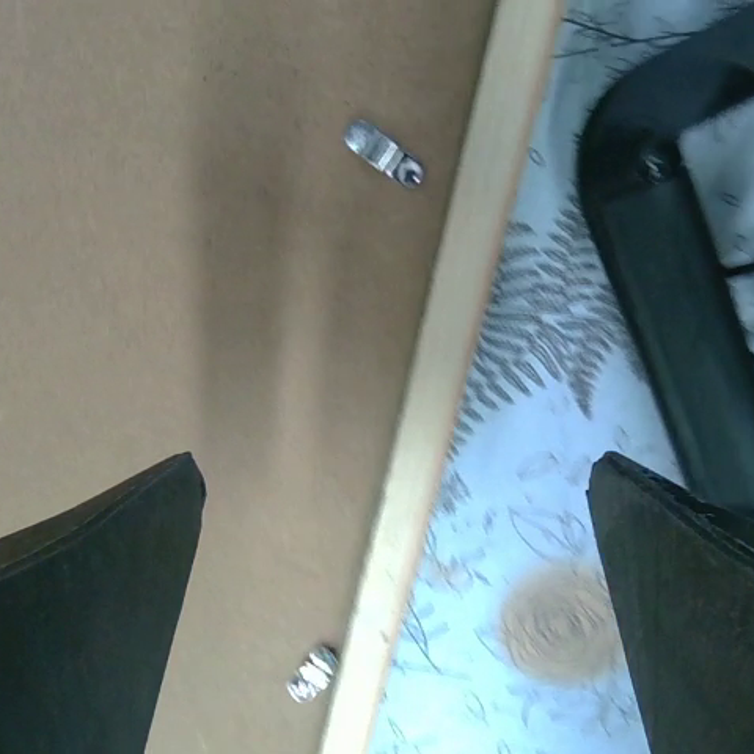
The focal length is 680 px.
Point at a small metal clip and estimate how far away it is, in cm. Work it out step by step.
Position in the image: (369, 142)
Opposite edges: (349, 126), (420, 183)
Size in pixels = sqrt((420 - 349)^2 + (183 - 126)^2) = 91 px
True size ≈ 2.4 cm
Distance = focal length * true size / size in pixels = 680 * 2.4 / 91 = 17.9 cm
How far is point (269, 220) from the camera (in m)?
0.187
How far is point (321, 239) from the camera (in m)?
0.187
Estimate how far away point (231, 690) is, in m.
0.242
